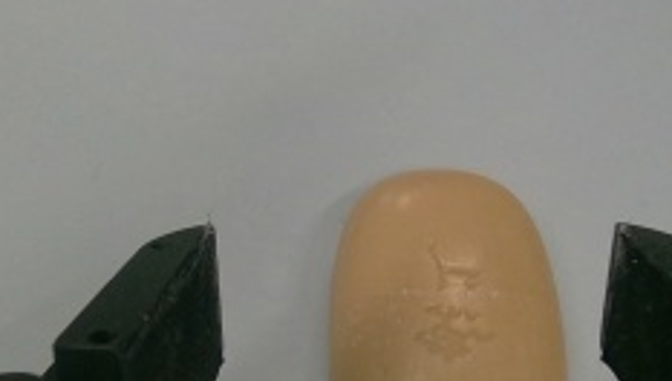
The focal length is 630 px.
At what distance from the camera does the soap bar seen at x=448, y=342 appear?
1. 82.8 cm
2. 46.3 cm
3. 14.4 cm
4. 25.8 cm
3. 14.4 cm
is the point at x=177, y=321 more distant from the lens than the point at x=419, y=350
1. Yes
2. No
2. No
How far is the point at x=604, y=264 from me, looking through this camera?
1. 18.1 cm
2. 12.7 cm
1. 18.1 cm
I'm trying to figure out if the point at x=361, y=327 or the point at x=232, y=266 is closer to the camera. Which?
1. the point at x=232, y=266
2. the point at x=361, y=327
2. the point at x=361, y=327
Estimate the camera's range to the point at x=38, y=241.
1. 10.9 cm
2. 33.0 cm
3. 19.0 cm
3. 19.0 cm
What depth does the camera see the point at x=356, y=108 at?
1. 21.6 cm
2. 4.7 cm
3. 7.8 cm
4. 13.0 cm
1. 21.6 cm
Measure the straight-line distance from the soap bar seen at x=448, y=342 to the point at x=356, y=108.
1. 18.3 cm
2. 34.1 cm
3. 63.7 cm
4. 9.8 cm
4. 9.8 cm
